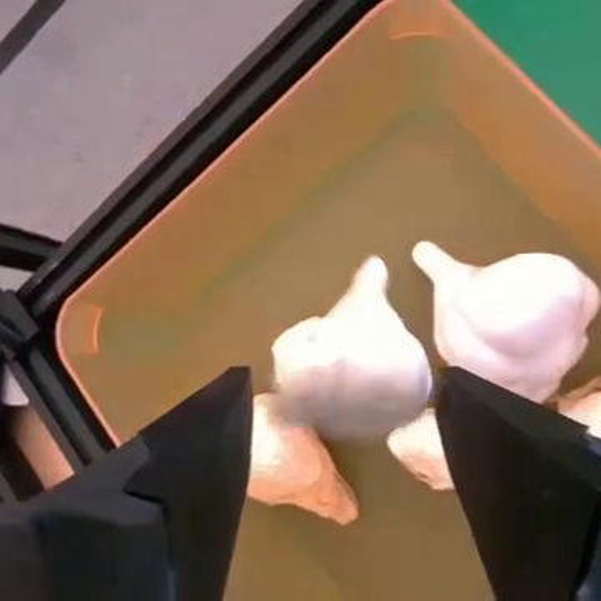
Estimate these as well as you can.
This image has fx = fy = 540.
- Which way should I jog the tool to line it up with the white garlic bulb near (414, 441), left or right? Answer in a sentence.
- Horizontally, the white garlic bulb near (414, 441) is offset from the gripper to the right.
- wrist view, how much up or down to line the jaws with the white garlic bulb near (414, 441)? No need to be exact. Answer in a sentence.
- According to the wrist camera, the white garlic bulb near (414, 441) sits relative to the claw's center line at 6 cm down.
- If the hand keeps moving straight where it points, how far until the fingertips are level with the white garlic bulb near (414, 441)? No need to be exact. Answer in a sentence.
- The remaining forward travel before the fingers are even with the white garlic bulb near (414, 441) is 7 cm.
